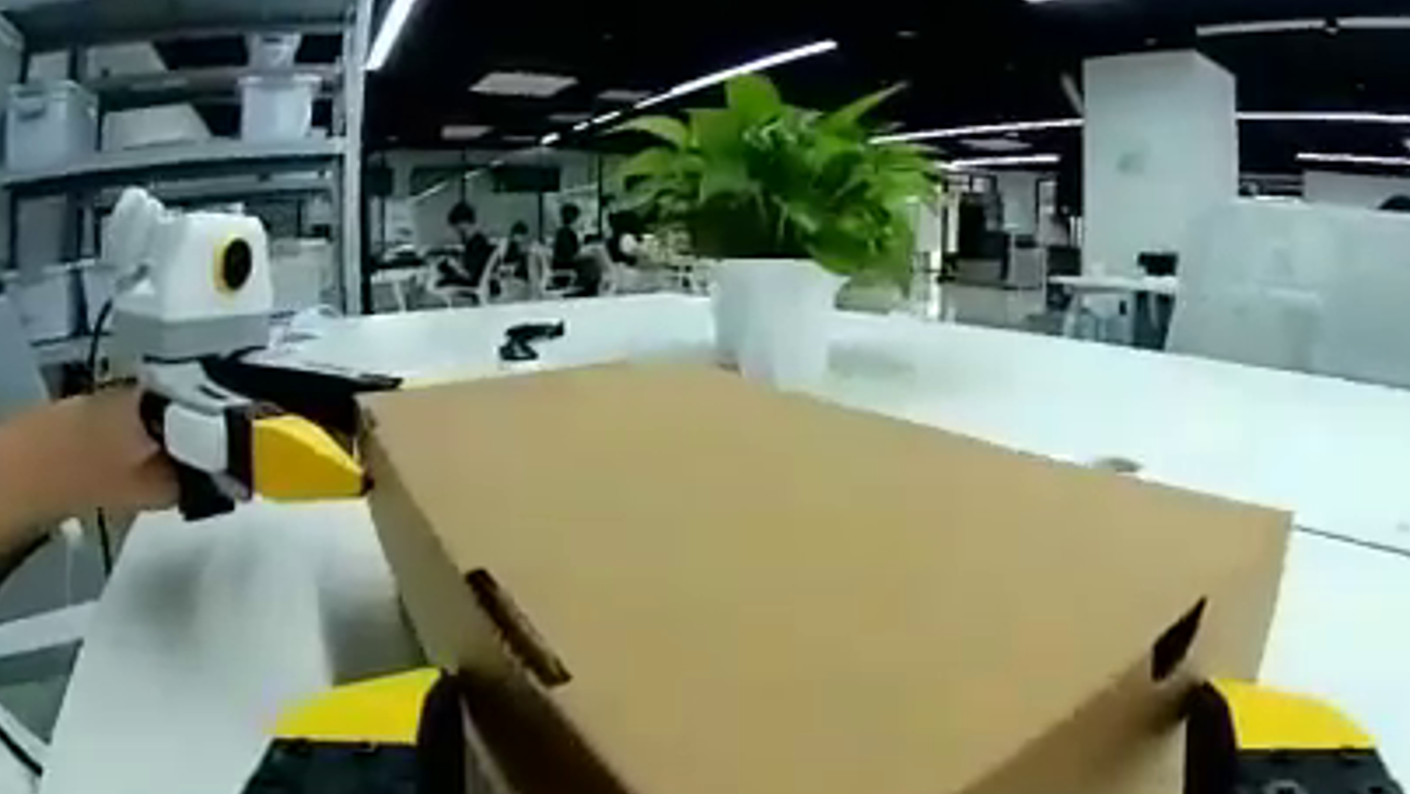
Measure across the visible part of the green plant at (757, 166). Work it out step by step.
Actual span ~ 33.5 cm
Edges: (648, 150), (929, 191)
Span in pixels = sqrt((929 - 648)**2 + (191 - 150)**2) = 284 px
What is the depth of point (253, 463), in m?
0.207
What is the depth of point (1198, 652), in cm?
10.5
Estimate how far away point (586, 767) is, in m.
0.075
